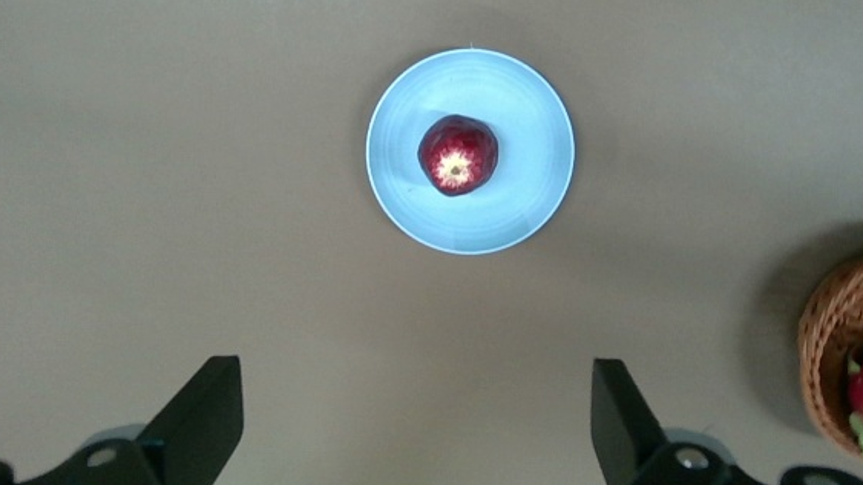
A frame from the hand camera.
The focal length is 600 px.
Image up/down needed from the gripper axis for the dark red apple at (457, 151) ... up
TCP approach distance the blue plate at (488, 86) (centimetres) ... 42
the blue plate at (488, 86) lateral displacement from the gripper axis (centimetres) ... right: 4
approach-axis distance from the jaw tips to the dark red apple at (457, 151) (centimetres) ... 35
the dark red apple at (457, 151) left/right of gripper ... right
the blue plate at (488, 86) up/down offset (gripper frame) (centimetres) ... up: 11
